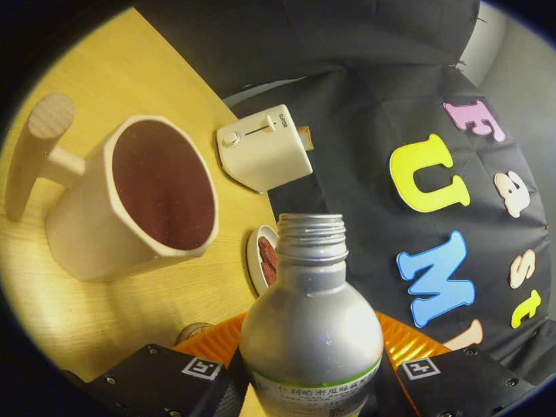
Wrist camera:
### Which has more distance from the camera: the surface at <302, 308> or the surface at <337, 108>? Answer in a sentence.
Of the surface at <337, 108> and the surface at <302, 308>, the more remote from the camera is the surface at <337, 108>.

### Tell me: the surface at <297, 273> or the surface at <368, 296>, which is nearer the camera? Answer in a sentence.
Comparing the surface at <297, 273> and the surface at <368, 296>, the smaller distance from the camera belongs to the surface at <297, 273>.

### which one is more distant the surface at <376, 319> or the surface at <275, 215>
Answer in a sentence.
Of the surface at <376, 319> and the surface at <275, 215>, the more remote from the camera is the surface at <275, 215>.

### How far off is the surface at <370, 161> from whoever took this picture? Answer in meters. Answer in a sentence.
The range from the camera to the surface at <370, 161> is 0.703 metres.

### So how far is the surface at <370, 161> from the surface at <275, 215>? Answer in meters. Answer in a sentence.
The actual distance between the surface at <370, 161> and the surface at <275, 215> is close to 0.392 metres.

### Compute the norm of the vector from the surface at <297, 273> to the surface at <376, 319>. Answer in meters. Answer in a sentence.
The distance from the surface at <297, 273> to the surface at <376, 319> is 0.047 metres.

